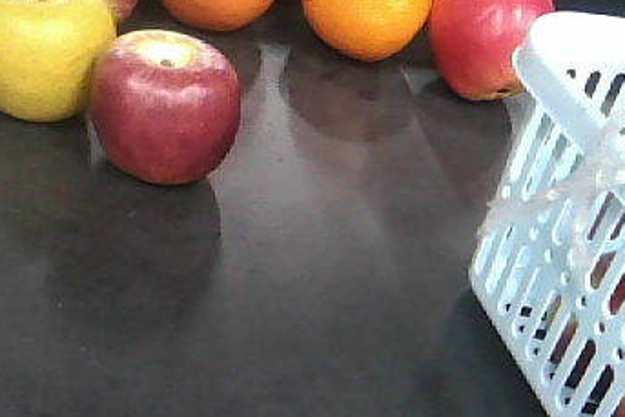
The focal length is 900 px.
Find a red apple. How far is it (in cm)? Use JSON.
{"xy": [166, 93], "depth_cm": 46.6}
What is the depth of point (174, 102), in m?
0.47
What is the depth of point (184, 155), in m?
0.49
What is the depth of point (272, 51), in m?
0.67
